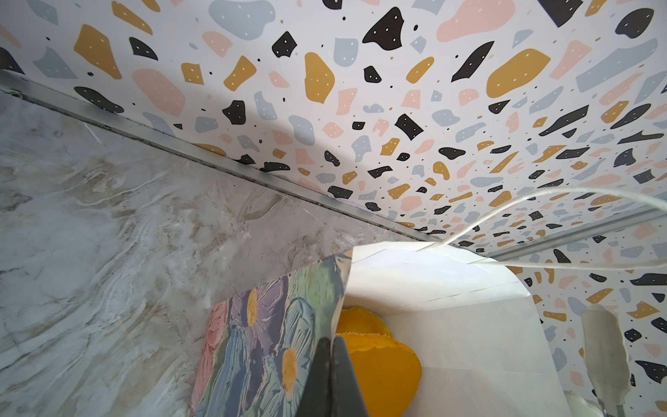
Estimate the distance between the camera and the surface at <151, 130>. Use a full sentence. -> The surface at <151, 130> has a depth from the camera of 0.347 meters.
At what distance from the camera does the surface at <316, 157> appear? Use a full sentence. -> The distance between the lens and the surface at <316, 157> is 0.420 meters.
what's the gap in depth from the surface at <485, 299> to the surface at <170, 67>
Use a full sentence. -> The depth offset of the surface at <170, 67> relative to the surface at <485, 299> is 0.061 meters.
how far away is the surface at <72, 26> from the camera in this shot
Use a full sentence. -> Relative to the camera, the surface at <72, 26> sits at a depth of 0.243 meters.
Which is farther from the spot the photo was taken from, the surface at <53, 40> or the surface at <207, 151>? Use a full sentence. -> Of the surface at <53, 40> and the surface at <207, 151>, the one with the larger depth is the surface at <207, 151>.
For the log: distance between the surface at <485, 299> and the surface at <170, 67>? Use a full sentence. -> Measured in 3D, the distance from the surface at <485, 299> to the surface at <170, 67> is 0.420 meters.
